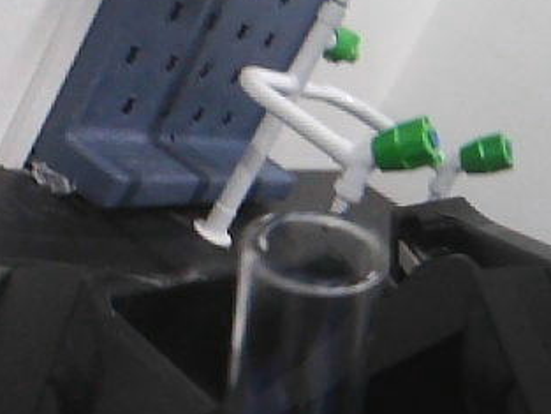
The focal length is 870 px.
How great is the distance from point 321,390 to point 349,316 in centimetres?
1.2

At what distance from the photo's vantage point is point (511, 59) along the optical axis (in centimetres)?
138.2

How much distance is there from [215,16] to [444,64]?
0.624 m

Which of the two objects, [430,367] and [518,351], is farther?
[430,367]

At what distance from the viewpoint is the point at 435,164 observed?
719 mm

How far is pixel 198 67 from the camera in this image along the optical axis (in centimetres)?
94.5

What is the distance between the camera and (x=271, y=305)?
0.110m

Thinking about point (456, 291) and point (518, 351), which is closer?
point (518, 351)

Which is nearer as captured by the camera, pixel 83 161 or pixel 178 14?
pixel 83 161

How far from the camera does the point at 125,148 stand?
87.1 centimetres

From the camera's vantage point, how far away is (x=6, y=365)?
9.6 centimetres

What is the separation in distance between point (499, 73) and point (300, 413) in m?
1.348

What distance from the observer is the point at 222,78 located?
99.7cm

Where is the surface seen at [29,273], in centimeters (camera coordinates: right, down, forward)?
(-3.1, 0.8, 11.3)

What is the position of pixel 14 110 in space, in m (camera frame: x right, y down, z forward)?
(-0.241, -0.090, 0.801)

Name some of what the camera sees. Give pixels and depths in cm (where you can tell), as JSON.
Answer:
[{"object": "blue pegboard", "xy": [247, 18], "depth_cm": 96.7}, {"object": "clear glass test tube", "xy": [298, 391]}]

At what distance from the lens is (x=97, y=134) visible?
0.855 metres

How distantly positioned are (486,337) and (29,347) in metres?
0.052
